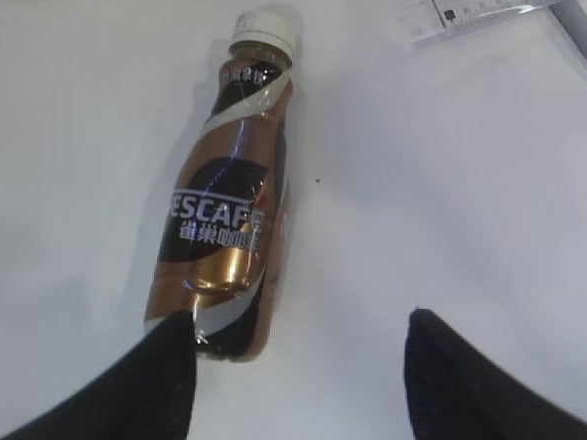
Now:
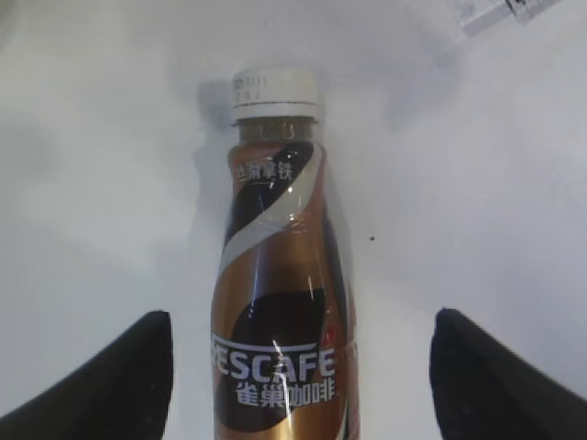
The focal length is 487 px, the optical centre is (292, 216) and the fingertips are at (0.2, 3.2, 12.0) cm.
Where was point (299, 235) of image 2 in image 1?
[259, 125]
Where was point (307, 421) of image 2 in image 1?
[229, 261]
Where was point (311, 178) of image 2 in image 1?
[277, 91]
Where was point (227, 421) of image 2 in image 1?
[166, 257]
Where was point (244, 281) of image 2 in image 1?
[210, 146]
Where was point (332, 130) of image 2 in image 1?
[303, 93]
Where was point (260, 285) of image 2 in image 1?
[221, 149]
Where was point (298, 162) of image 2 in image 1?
[270, 76]
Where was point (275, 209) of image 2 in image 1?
[248, 101]
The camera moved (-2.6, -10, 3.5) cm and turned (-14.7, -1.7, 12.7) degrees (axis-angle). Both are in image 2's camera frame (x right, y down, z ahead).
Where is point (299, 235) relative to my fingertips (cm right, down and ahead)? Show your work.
Same point in image 1: (259, 125)
Lens distortion: small
Without the rotation = (259, 125) rotated by (14.7, 1.7, -12.7) degrees = (236, -3)
Shift in y = -3 - 235 = -238 px
Pixels from centre = -3 - 216 = -219 px
Depth = (focal length * move down - pixels from centre * move ahead) / shift = (487 * (-10) - (-219) * 3.5) / (-238) = (-4870 - (-766.5)) / (-238) = -4103.5 / (-238) = 17.2 cm
Right of the camera = (x - centre x) * depth / focal length = (299 - 292) * 17.2 / 487 = 0.2 cm
Down from the camera = (y - centre y) * depth / focal length = (235 - 216) * 17.2 / 487 = 0.7 cm
From the fingertips = (right, down, depth) - fingertips = (0.2, 0.7, 17.2) - (0.2, 3.2, 12.0) = (0.0, -2.5, 5.2) cm
Between the fingers? no
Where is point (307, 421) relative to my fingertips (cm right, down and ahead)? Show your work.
Same point in image 1: (229, 261)
Lens distortion: small
Without the rotation = (229, 261) rotated by (14.7, 1.7, -12.7) degrees = (241, 148)
Shift in y = 148 - 421 = -273 px
Pixels from centre = 148 - 216 = -68 px
Depth = (focal length * move down - pixels from centre * move ahead) / shift = (487 * (-10) - (-68) * 3.5) / (-273) = (-4870 - (-238)) / (-273) = -4632 / (-273) = 17.0 cm
Right of the camera = (x - centre x) * depth / focal length = (307 - 292) * 17.0 / 487 = 0.5 cm
Down from the camera = (y - centre y) * depth / focal length = (421 - 216) * 17.0 / 487 = 7.2 cm
From the fingertips = (right, down, depth) - fingertips = (0.5, 7.2, 17.0) - (0.2, 3.2, 12.0) = (0.3, 4.0, 5.0) cm
Between the fingers? no
